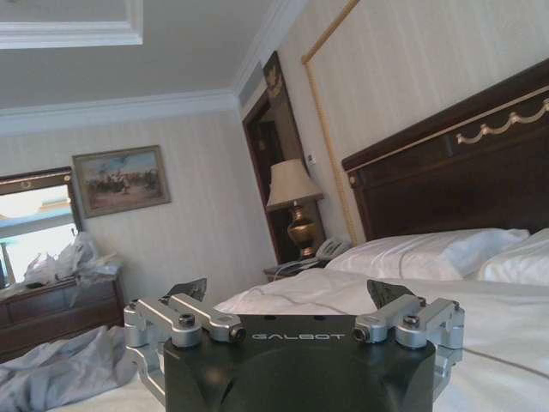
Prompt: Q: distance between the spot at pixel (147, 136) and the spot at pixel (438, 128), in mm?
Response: about 2816 millimetres

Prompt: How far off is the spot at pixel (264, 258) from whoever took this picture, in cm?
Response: about 364.1 centimetres

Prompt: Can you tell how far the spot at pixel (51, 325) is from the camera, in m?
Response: about 2.497 metres

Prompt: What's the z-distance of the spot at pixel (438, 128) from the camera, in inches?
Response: about 56.4 inches

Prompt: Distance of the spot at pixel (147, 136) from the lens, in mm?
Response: about 3408 millimetres

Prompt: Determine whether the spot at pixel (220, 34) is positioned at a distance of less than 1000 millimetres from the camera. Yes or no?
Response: no

